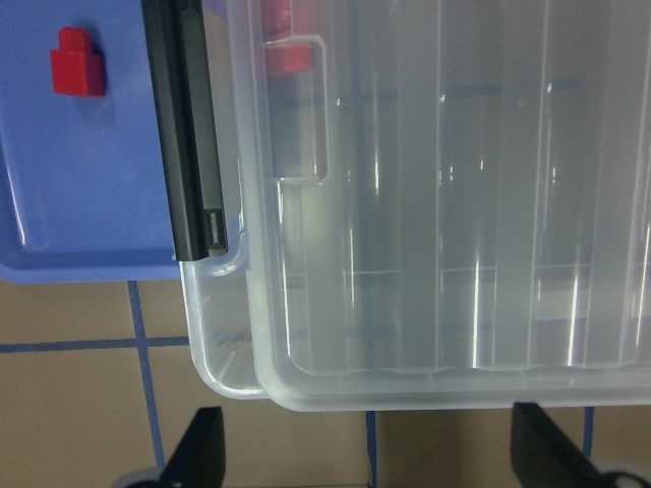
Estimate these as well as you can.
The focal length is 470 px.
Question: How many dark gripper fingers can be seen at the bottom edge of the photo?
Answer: Two

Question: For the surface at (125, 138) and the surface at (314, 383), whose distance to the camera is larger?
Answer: The surface at (125, 138)

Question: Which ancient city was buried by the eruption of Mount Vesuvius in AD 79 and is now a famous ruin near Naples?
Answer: Pompeii

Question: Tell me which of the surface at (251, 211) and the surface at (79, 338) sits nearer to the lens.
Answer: The surface at (251, 211)

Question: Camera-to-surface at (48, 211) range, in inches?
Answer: About 17.6 inches

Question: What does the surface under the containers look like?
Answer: It is a tan surface divided by blue lines, like tiles.

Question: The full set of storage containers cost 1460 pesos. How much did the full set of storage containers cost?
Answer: 1460 pesos

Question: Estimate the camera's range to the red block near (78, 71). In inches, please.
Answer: About 16.0 inches

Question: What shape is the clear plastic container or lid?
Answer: Rectangular with rounded corners

